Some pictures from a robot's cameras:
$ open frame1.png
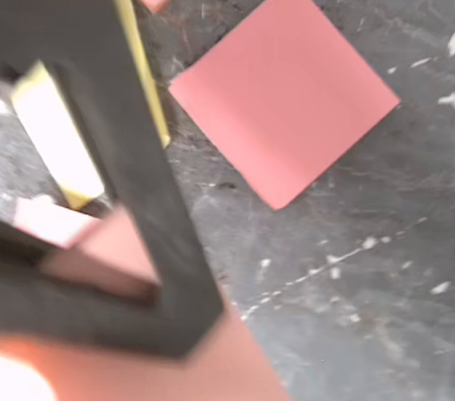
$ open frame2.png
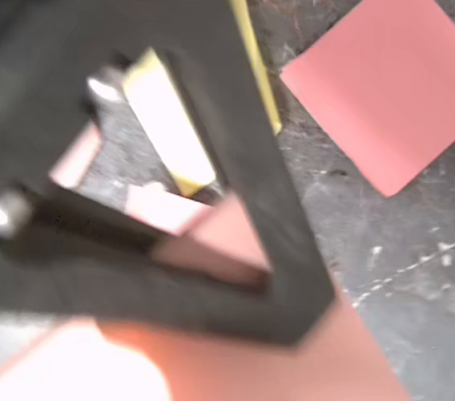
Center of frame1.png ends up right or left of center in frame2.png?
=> right
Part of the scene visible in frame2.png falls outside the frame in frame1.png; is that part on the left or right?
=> left
